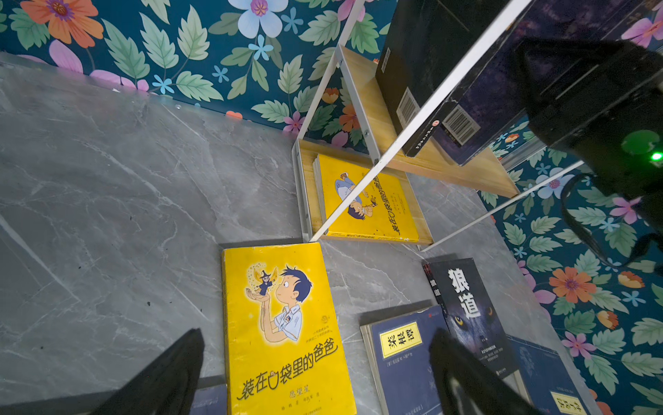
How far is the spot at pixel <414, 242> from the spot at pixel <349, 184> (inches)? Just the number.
6.7
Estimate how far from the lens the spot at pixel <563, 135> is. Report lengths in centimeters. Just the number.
17.3
